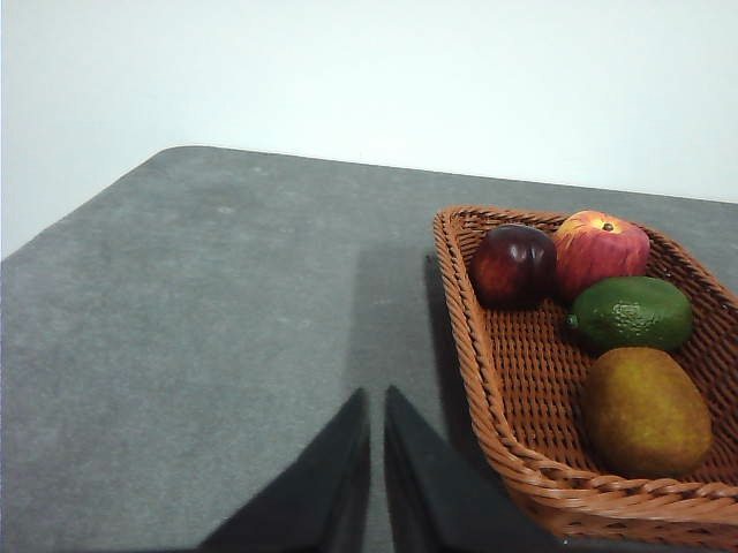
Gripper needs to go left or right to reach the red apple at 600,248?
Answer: right
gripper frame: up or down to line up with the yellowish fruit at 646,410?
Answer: down
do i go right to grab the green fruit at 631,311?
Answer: yes
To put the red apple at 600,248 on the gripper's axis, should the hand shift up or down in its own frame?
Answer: down
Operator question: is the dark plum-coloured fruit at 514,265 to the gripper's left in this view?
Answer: no
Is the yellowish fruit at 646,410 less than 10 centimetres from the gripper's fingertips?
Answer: no
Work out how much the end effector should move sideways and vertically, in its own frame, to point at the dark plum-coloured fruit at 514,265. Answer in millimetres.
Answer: 97 millimetres right / 52 millimetres down
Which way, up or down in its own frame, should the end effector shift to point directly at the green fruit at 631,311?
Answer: down
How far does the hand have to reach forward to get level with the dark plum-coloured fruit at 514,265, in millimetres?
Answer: approx. 249 millimetres
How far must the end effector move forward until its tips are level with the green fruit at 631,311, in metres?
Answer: approx. 0.202 metres
